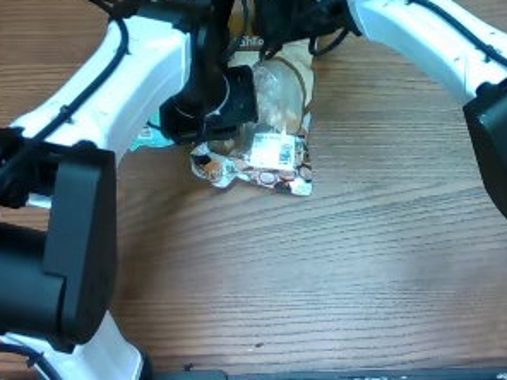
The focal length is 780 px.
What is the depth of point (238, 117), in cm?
80.0
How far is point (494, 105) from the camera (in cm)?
52.5
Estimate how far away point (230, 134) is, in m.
0.818
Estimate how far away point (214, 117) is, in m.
0.792
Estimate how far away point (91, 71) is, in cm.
55.1
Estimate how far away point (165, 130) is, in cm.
80.3
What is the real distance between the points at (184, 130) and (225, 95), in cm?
6.0
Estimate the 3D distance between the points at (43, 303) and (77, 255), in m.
0.037
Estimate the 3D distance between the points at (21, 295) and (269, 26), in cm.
43.3
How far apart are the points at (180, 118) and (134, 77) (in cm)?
25.9
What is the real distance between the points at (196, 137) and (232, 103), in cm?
5.2
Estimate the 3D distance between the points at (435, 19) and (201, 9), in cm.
19.5
